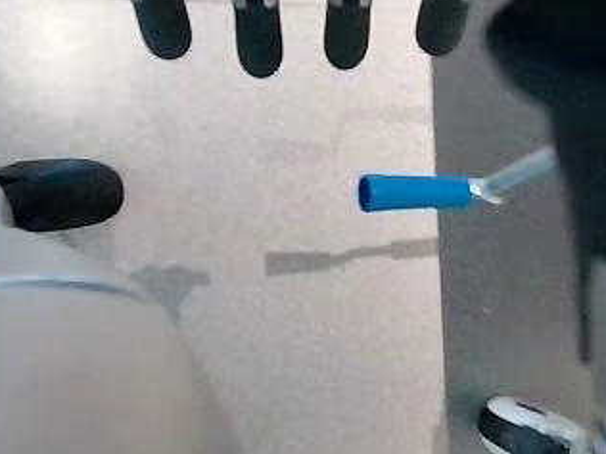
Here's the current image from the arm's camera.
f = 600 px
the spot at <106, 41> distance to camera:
61.0 cm
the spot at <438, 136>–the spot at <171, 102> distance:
32.8 cm
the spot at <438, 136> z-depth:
75.6 cm
